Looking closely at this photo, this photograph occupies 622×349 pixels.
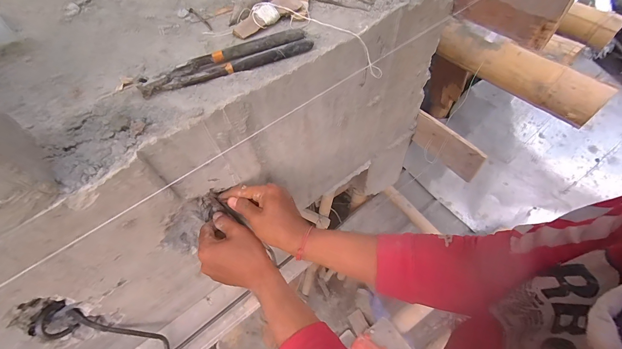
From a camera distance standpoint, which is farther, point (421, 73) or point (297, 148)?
point (421, 73)

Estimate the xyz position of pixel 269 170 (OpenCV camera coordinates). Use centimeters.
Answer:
(-6.8, -0.7, 47.8)

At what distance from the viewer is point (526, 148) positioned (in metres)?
1.272

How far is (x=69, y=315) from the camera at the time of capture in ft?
1.281

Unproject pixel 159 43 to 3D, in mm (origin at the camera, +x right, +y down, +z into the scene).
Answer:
(-215, -187, 410)

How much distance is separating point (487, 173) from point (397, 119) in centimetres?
95.0

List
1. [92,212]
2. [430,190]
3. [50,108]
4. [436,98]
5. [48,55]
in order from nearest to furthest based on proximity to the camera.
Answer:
[92,212]
[50,108]
[48,55]
[436,98]
[430,190]

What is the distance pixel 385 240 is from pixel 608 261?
209mm

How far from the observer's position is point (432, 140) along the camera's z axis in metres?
0.740

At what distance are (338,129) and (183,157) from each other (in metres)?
0.276

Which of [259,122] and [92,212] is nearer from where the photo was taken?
[92,212]

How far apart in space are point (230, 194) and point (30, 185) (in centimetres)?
22.6

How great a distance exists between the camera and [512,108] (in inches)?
49.01

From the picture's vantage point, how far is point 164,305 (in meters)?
0.500

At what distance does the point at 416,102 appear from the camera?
678mm

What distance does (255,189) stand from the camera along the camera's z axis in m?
0.423

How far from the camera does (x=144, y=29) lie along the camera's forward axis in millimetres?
434

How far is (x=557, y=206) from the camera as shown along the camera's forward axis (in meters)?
1.253

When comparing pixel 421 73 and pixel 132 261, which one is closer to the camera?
pixel 132 261

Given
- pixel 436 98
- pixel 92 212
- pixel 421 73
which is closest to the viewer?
pixel 92 212

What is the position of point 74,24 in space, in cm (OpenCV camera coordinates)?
(-36.4, -23.2, 44.5)

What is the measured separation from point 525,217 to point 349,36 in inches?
55.46

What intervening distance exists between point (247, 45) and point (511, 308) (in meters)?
0.420
